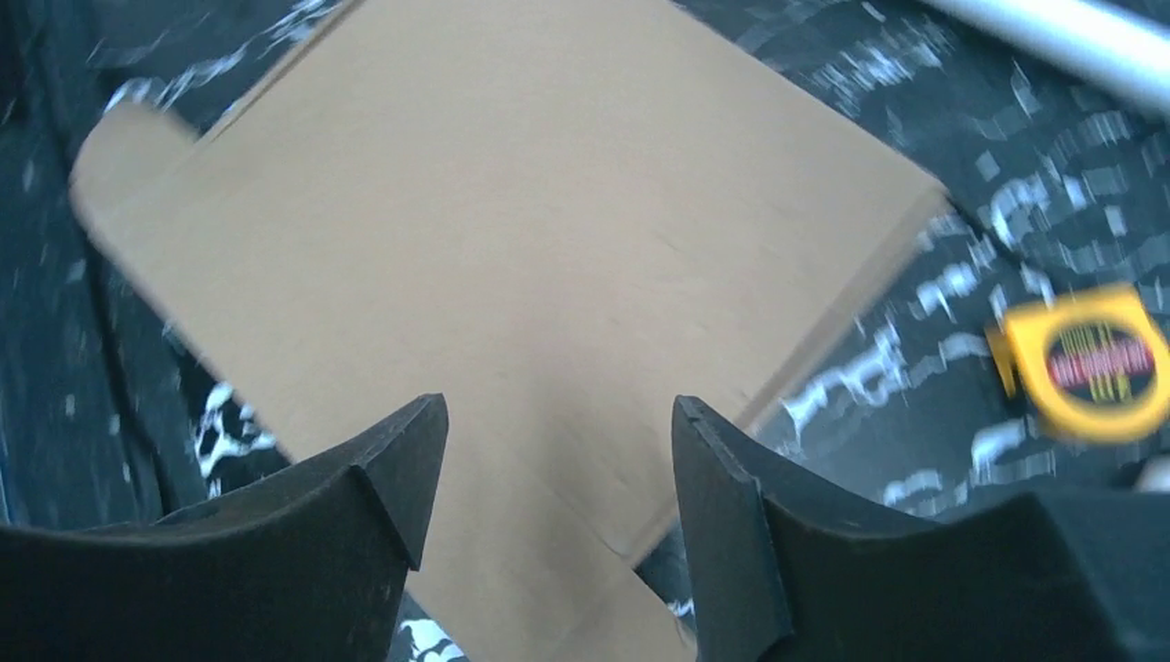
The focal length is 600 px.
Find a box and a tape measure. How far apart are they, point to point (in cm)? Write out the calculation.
Box: at (522, 210), depth ≈ 24.0 cm
Tape measure: at (1078, 348), depth ≈ 24.1 cm
Difference in the image plane ≈ 23.3 cm
Depth difference = 24.1 − 24.0 = 0.1 cm
Straight-line distance = √(difference in the image plane² + depth difference²) = √(23.3² + 0.1²) = 23.3 cm
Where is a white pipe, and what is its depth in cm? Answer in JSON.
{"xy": [1094, 40], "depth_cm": 27.0}
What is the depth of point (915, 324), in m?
0.271
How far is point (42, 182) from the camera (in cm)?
35.3
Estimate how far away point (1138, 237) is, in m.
0.269
